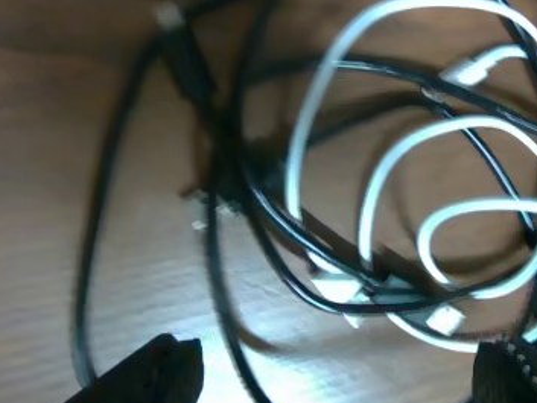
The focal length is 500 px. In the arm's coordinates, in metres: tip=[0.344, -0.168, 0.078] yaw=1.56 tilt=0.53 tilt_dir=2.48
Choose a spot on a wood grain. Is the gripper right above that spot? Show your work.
Wood grain: at (0, 5)
Spot straight below the gripper: (257, 272)
Error right in the image ≈ -0.078 m
Error up in the image ≈ 0.085 m
Image right, in the arm's axes = (cos(yaw), sin(yaw)) = (cos(1.56), sin(1.56)) = (0.011, 1.000)
Image up, in the arm's axes = (-sin(yaw), cos(yaw)) = (-1.000, 0.011)
Move = error right × image right + error up × image up = -0.078 × (0.011, 1.000) + 0.085 × (-1.000, 0.011) = (-0.086, -0.077) m
New position = tip + move = (0.344, -0.168) + (-0.086, -0.077) = (0.258, -0.245) m
Length of the move = √((-0.086)² + (-0.077)²) = 0.115 m
Lined up (within 0.02 m)? 0.115 ≥ 0.02, so no
